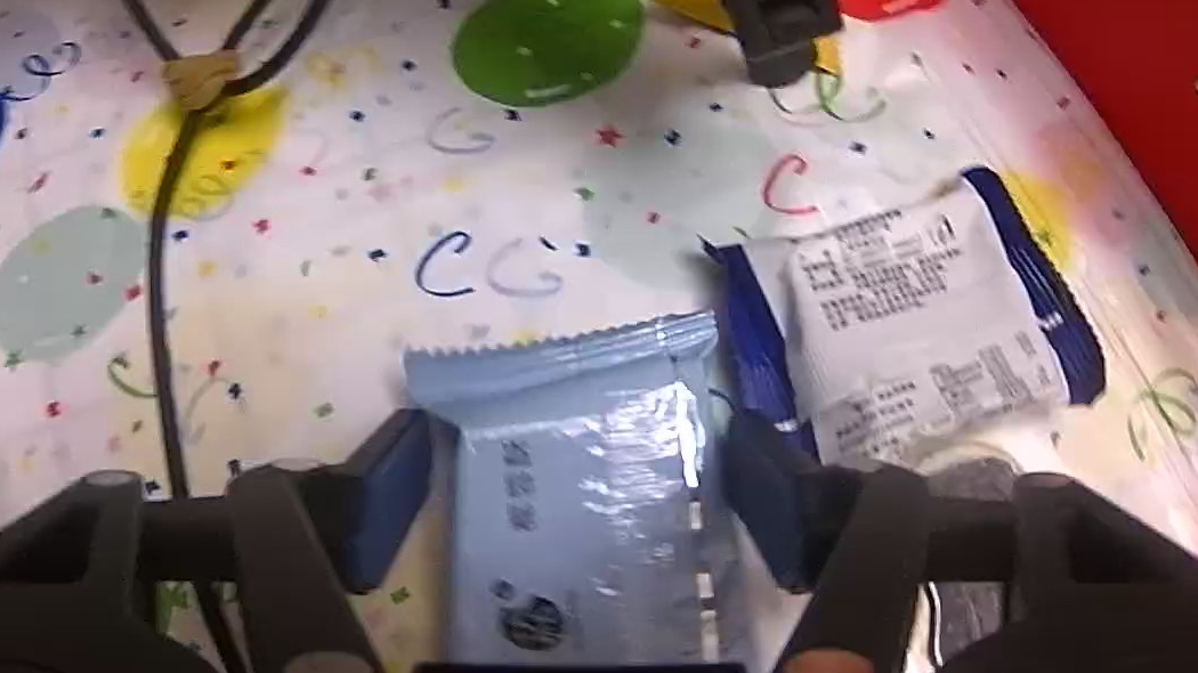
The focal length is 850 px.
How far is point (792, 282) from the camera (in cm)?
17.4
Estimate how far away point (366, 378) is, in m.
0.18
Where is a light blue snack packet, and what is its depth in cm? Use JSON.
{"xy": [584, 512], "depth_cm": 13.2}
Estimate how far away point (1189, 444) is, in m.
0.17
